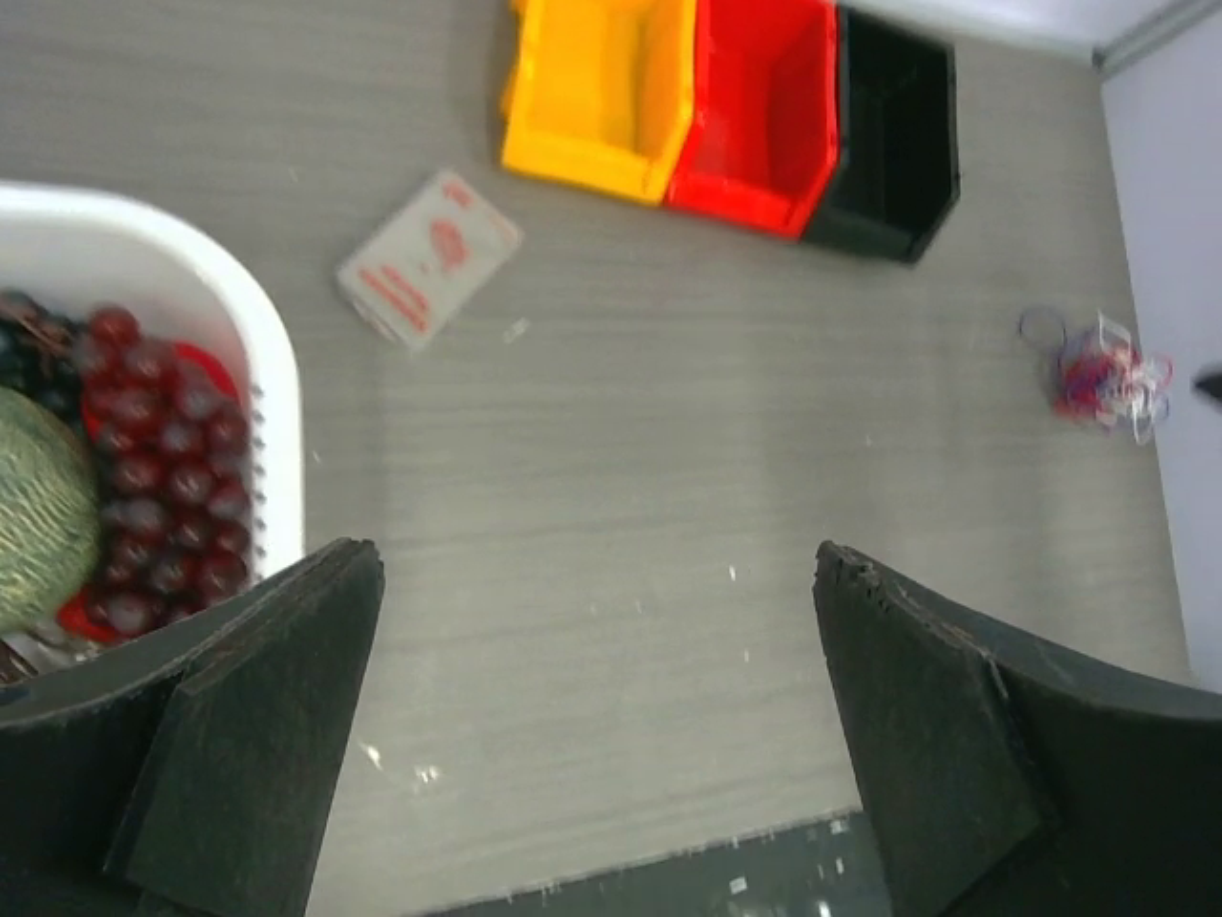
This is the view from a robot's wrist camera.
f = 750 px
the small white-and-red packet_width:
71 millimeters.
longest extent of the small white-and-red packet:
114 millimeters.
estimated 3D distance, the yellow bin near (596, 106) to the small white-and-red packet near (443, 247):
186 millimeters.
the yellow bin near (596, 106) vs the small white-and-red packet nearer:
The small white-and-red packet.
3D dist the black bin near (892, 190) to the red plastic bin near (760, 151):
126 millimeters.
